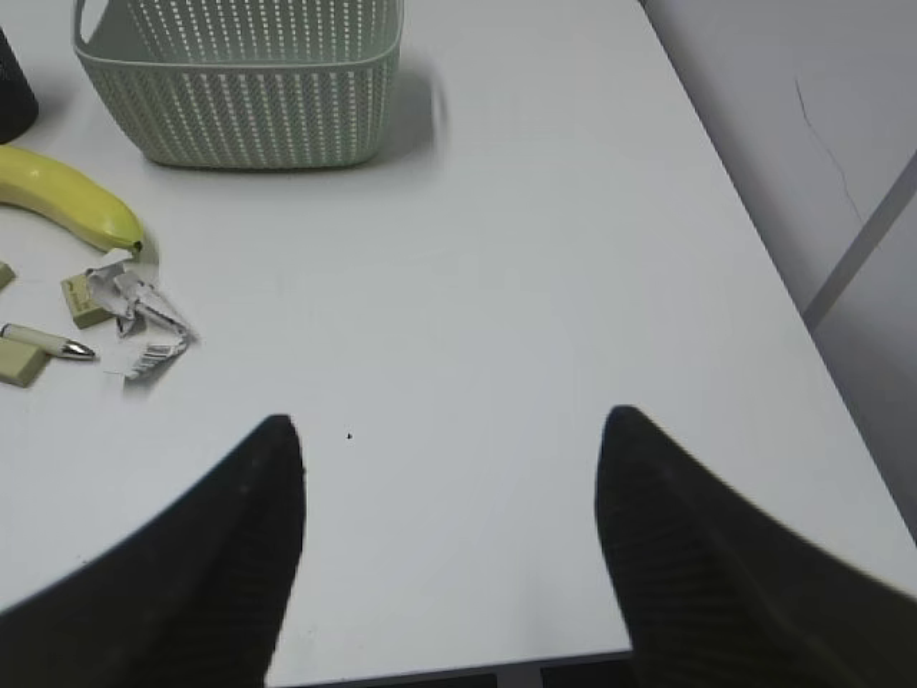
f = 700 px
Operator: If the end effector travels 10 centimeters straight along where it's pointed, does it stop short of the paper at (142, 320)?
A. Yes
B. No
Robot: A. Yes
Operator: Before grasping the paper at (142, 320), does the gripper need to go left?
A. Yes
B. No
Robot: A. Yes
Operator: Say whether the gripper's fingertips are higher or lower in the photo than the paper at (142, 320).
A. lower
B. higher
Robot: A. lower
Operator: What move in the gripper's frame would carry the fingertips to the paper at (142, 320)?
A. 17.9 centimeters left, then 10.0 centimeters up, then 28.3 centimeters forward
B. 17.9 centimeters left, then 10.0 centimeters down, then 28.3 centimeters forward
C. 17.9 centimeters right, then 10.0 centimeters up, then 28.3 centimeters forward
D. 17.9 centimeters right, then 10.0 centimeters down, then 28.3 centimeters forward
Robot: B. 17.9 centimeters left, then 10.0 centimeters down, then 28.3 centimeters forward
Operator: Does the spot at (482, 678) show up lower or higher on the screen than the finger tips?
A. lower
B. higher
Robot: A. lower
